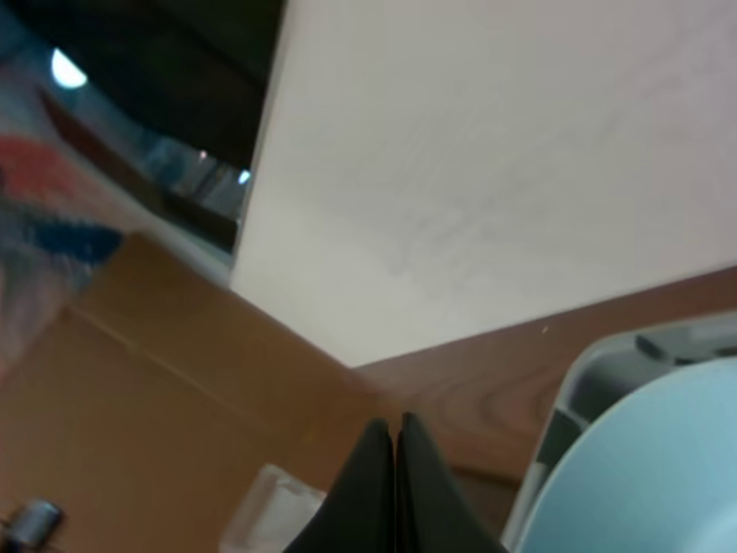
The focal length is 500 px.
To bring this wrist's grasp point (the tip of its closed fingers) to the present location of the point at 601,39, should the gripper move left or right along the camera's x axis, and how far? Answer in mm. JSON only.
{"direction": "right", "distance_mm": 123}

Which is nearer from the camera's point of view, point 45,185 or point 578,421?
point 578,421

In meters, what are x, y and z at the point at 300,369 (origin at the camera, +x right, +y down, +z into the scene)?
(-0.164, 0.224, 1.211)

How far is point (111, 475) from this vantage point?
1035mm

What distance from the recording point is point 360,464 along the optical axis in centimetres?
7.6

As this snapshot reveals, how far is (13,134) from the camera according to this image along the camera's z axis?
1.113 m

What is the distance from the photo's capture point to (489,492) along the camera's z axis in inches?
16.80

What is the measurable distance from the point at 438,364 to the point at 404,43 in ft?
1.598

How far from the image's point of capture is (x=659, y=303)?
0.381 m

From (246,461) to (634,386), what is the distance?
1038 mm

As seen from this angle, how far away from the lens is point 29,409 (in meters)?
1.019

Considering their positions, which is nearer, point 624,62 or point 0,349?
point 624,62

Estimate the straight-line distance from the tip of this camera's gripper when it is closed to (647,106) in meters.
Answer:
0.276

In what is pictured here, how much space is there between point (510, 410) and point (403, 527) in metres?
0.446

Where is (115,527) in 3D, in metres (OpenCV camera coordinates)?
(-0.510, 0.507, 1.017)

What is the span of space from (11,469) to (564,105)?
3.832 feet

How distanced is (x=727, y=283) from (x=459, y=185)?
210mm

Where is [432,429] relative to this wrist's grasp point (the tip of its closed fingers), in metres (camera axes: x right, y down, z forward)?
(0.075, 0.151, 0.509)

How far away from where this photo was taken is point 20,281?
1.070 meters

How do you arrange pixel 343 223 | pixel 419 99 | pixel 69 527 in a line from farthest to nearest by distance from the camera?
pixel 69 527 > pixel 343 223 > pixel 419 99

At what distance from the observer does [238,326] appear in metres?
1.187

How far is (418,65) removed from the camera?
1.132ft

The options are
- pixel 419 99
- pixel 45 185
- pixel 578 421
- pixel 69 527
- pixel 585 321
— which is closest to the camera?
pixel 578 421

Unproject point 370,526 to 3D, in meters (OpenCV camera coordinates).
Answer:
(0.000, 0.030, 0.061)

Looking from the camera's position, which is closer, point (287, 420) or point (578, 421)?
point (578, 421)

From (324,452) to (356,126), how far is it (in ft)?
2.344

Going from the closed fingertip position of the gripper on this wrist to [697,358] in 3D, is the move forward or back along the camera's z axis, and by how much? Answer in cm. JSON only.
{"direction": "forward", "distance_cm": 11.4}
